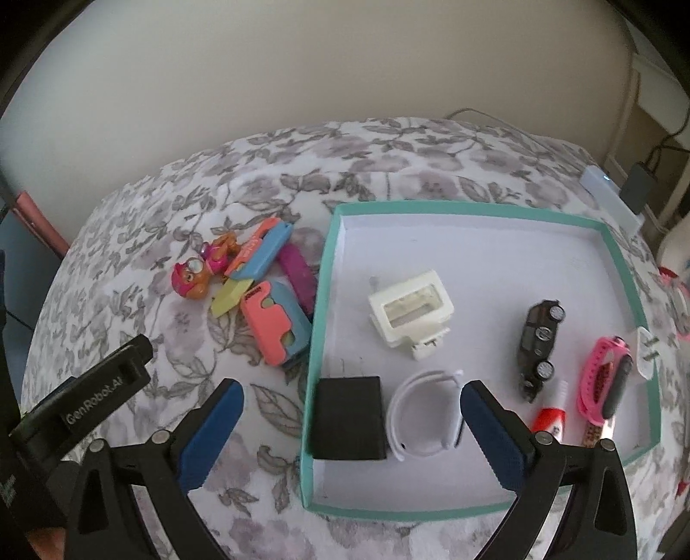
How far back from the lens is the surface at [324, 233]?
25.0 centimetres, roughly.
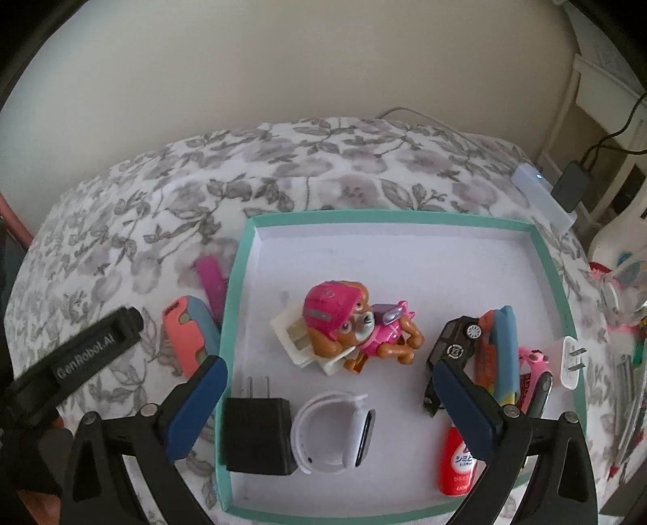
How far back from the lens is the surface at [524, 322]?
17.6 centimetres, roughly.
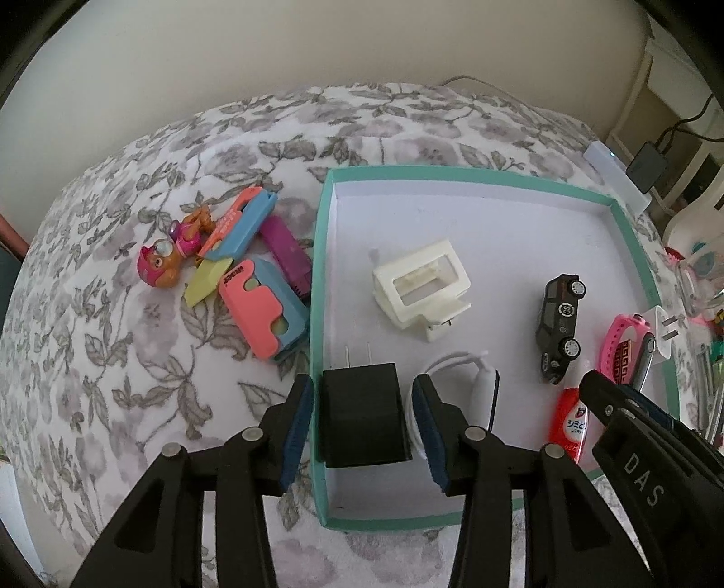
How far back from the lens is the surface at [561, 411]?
13.5 centimetres, roughly.
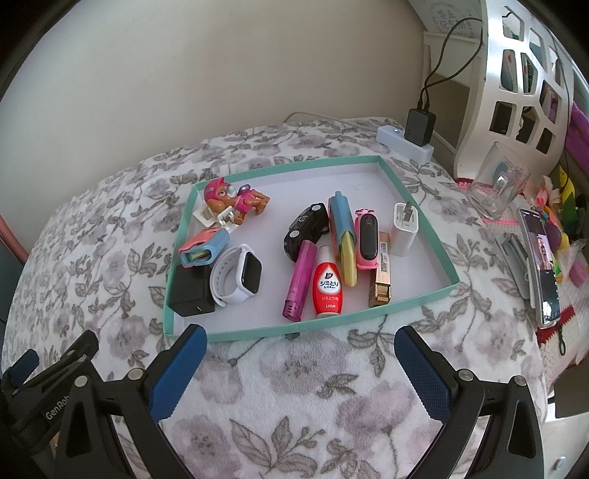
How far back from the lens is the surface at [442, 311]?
19.9 centimetres, roughly.
